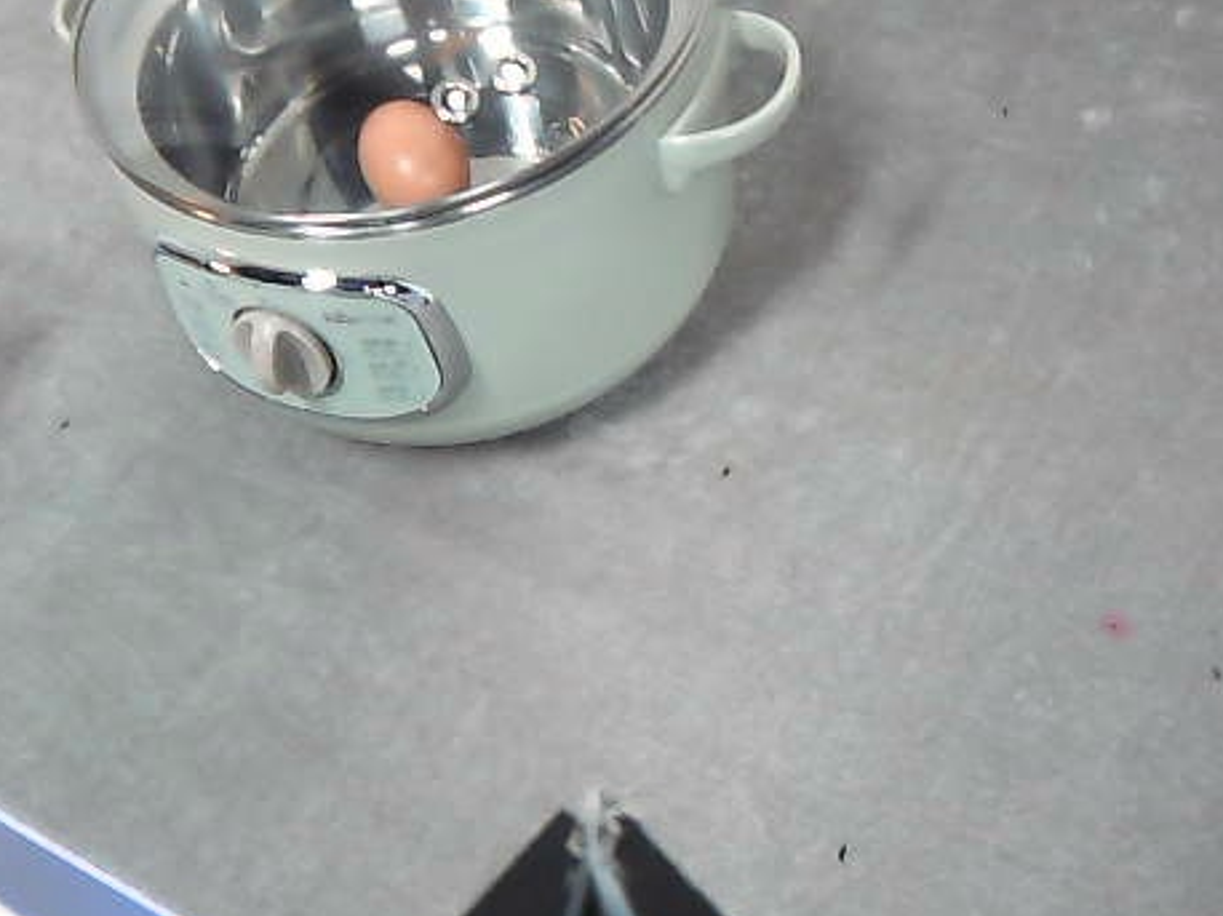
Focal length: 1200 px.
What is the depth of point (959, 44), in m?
0.59
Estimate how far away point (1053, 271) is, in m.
0.52
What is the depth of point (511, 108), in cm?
54.7
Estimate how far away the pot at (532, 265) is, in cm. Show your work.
Actual size: about 22.5 cm
Edge pixels: (134, 206), (732, 206)
Apparent size = 732 - 134 = 598 px
Depth = focal length * actual size / apparent size = 1200 * 22.5 / 598 = 45.2 cm
